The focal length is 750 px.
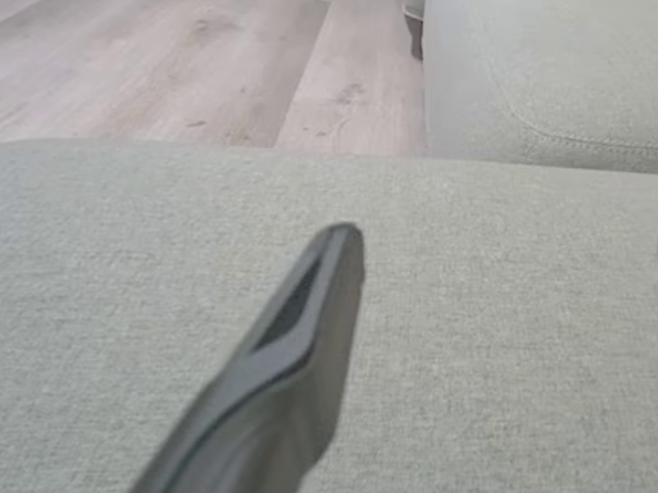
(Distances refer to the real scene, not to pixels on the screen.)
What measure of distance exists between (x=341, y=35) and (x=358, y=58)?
0.212 meters

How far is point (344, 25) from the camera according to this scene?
2072mm

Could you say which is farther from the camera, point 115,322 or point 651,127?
point 651,127

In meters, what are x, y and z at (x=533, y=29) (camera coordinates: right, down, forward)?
(0.229, -0.247, 0.811)

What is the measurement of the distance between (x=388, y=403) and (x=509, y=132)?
0.434 m

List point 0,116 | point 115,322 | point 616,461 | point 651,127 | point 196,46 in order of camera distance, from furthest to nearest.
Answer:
point 196,46 → point 0,116 → point 651,127 → point 115,322 → point 616,461

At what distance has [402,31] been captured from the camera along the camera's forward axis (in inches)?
81.01

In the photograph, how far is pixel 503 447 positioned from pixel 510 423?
10mm

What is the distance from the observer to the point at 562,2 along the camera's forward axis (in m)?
0.900

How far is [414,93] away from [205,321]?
1.385 m

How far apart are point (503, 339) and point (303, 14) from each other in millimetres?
2007

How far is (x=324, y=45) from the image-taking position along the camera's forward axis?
1.904 meters

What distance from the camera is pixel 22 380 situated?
0.920ft

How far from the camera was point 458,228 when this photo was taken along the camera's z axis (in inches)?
14.31

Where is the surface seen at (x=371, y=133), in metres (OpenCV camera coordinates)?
(0.082, -0.213, 1.420)

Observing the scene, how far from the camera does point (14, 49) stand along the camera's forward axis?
174.4cm

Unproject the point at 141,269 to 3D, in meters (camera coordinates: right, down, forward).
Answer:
(-0.075, 0.009, 0.339)

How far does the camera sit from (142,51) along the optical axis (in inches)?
70.06

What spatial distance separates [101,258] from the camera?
1.142 feet

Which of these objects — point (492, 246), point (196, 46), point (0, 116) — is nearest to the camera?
point (492, 246)

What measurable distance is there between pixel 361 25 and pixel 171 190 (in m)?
1.780

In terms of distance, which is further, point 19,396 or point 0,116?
point 0,116
